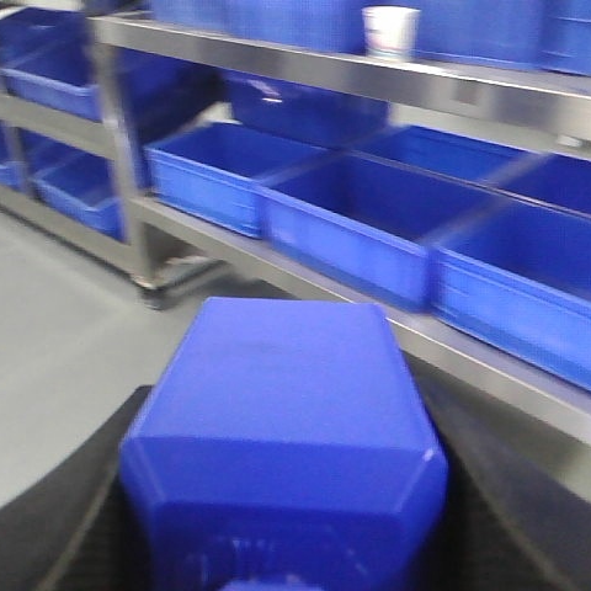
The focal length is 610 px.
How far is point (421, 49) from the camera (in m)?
1.026
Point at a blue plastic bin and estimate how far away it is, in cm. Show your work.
Location: (283, 454)
Edges: (123, 444), (438, 444)
Size in pixels = 438 − 123 = 315 px
Physical size ≈ 4.6 cm
Distance = focal length × physical size / size in pixels = 610 × 4.6 / 315 = 8.9 cm
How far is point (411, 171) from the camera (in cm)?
149.2
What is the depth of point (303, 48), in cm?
110.2
